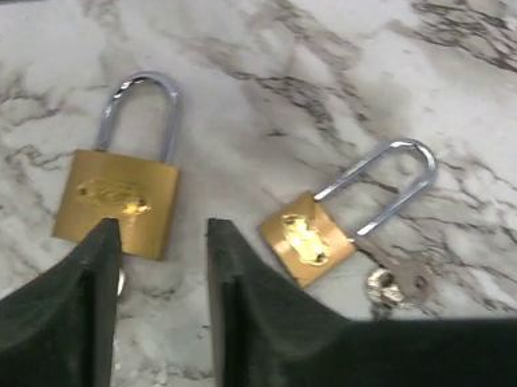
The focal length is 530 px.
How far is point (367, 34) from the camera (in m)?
0.232
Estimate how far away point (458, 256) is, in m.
0.200
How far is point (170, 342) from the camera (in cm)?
21.2
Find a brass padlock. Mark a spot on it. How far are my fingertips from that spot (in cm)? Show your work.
Where the fingertips would meet: at (164, 228), depth: about 14.9 cm
Brass padlock: at (300, 233), depth: about 20.4 cm
Forward = object depth - fingertip depth = 20.4 - 14.9 = 5.5 cm
Right of the fingertips: about 5.0 cm
Down from the fingertips: about 0.9 cm
Total distance = sqrt(forward^2 + right^2 + down^2) = sqrt(5.5^2 + 5.0^2 + 0.9^2) = 7.5 cm
